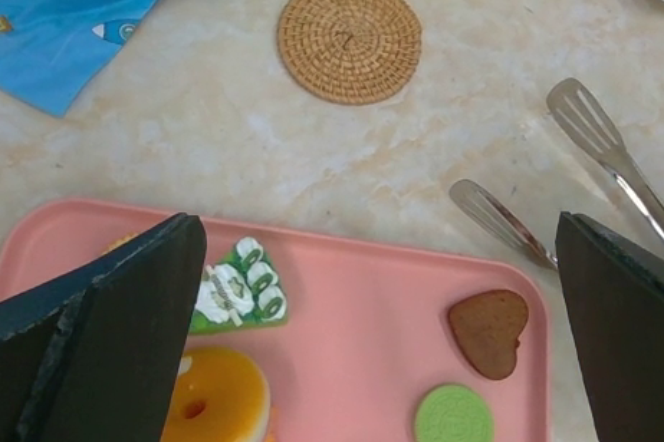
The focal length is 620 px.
1. Which side of the image has the orange donut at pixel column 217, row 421 in it, right or left?
Left.
2. If the photo is cropped starting at the lower edge, would the heart cookie be removed before the orange donut?
No.
3. With a horizontal ruler's zero at the left edge of the photo, which has the larger reading, the heart cookie or the orange donut?
The heart cookie.
